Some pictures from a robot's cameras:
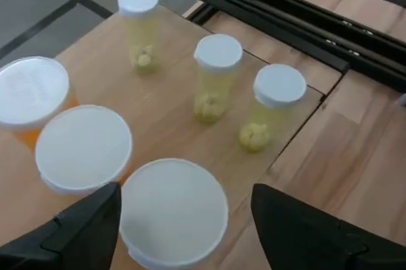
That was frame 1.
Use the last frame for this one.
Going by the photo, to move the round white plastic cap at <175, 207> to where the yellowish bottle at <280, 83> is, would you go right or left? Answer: right
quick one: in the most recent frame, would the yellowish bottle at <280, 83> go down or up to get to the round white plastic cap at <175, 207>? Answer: down
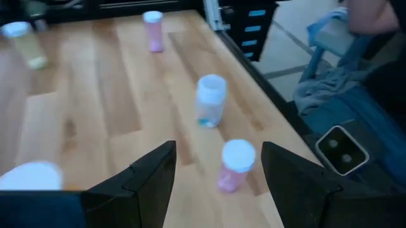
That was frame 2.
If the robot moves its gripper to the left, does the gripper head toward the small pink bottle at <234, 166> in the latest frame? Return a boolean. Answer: false
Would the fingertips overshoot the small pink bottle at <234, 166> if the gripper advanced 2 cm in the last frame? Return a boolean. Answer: false
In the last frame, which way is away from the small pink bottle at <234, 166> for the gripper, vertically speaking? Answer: up
